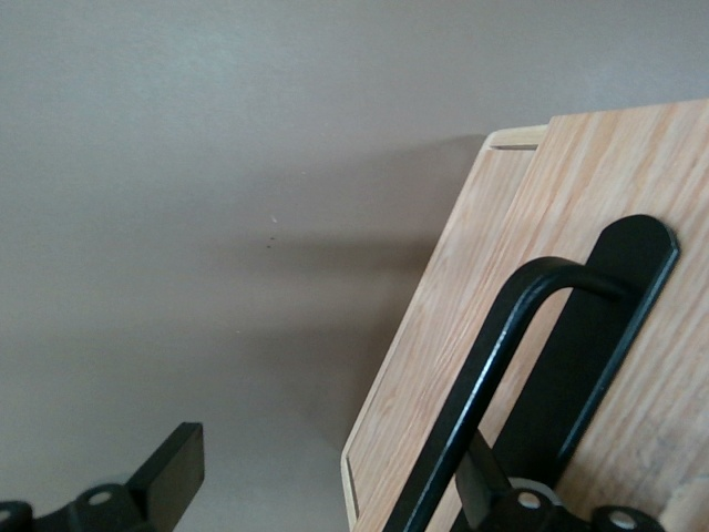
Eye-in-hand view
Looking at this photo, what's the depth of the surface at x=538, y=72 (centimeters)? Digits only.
35.4

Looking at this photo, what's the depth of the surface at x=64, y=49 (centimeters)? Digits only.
29.8

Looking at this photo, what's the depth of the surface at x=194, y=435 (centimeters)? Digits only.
13.9

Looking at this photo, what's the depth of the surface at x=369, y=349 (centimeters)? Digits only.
39.8

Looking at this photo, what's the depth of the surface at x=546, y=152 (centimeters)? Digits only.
21.2

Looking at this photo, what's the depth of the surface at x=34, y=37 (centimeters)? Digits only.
29.4

